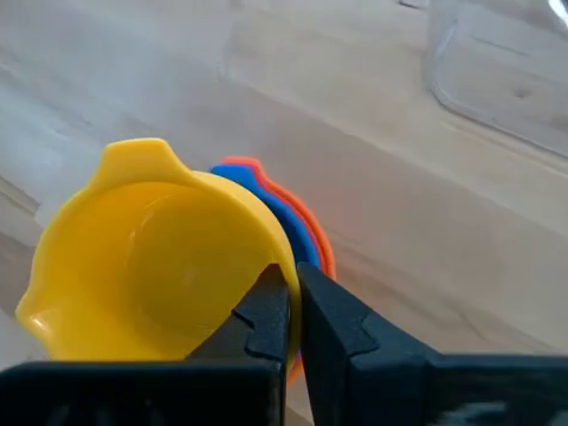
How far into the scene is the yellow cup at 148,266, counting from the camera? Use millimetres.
124 millimetres.
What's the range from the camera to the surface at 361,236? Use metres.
0.195 metres.
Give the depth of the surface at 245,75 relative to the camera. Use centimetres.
22.0 centimetres.
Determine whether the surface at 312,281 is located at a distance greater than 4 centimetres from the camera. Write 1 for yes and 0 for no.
1
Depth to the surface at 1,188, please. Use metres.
0.240 metres.
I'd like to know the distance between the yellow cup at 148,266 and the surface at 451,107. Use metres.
0.163 metres.
